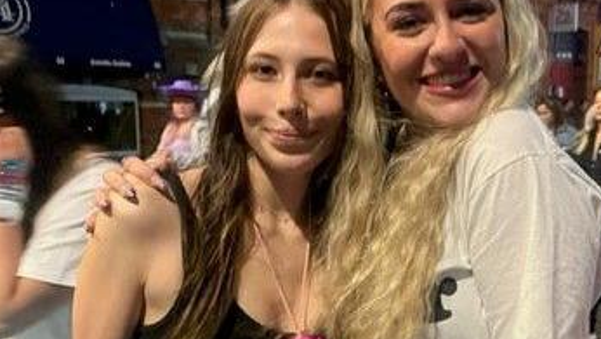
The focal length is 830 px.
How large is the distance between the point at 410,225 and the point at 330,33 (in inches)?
15.2

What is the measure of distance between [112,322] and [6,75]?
4.29 feet

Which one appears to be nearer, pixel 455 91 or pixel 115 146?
pixel 455 91

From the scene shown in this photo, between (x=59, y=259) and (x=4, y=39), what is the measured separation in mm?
804

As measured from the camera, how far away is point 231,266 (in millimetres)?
1412

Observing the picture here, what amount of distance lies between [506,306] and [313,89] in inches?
21.4

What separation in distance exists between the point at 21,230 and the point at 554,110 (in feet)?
24.5

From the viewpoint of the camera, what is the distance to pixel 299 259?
1.51 m

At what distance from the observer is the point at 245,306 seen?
4.62 ft

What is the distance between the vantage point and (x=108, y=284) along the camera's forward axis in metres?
1.35

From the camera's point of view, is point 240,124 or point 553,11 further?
point 553,11

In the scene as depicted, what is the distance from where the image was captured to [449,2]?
1.35m

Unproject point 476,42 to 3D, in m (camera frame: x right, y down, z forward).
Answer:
(0.29, -0.21, 1.36)

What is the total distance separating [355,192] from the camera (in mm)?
1453

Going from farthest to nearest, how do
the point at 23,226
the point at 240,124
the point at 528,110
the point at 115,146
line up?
1. the point at 115,146
2. the point at 23,226
3. the point at 240,124
4. the point at 528,110

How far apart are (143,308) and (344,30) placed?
0.59 meters

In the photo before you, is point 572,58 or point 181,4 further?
point 572,58

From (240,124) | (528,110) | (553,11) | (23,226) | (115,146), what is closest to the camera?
(528,110)

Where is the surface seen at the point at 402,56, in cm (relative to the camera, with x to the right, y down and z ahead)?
(17, -19, 140)

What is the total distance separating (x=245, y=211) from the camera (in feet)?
4.97

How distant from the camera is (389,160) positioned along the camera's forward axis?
4.73 ft

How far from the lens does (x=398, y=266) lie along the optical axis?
50.4 inches

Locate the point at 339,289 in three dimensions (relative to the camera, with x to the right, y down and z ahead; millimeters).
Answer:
(66, 202, 1395)
